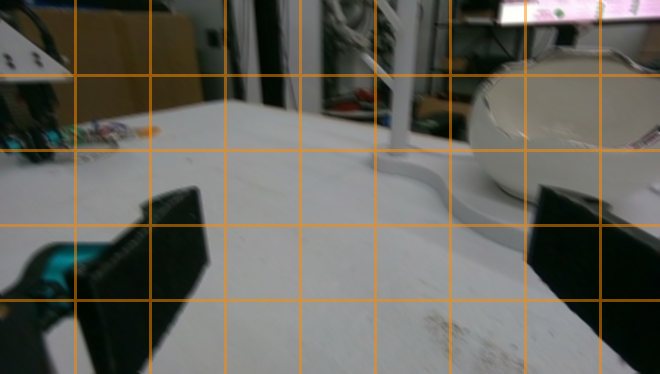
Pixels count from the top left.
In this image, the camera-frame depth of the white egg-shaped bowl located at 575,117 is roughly 28 cm.
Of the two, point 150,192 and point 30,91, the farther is point 30,91.
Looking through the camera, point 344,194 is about 30 cm away.
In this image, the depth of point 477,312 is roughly 17 cm.
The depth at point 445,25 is 252 cm.
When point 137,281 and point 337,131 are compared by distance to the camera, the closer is point 137,281.
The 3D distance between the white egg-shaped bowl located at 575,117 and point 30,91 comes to 54 cm.
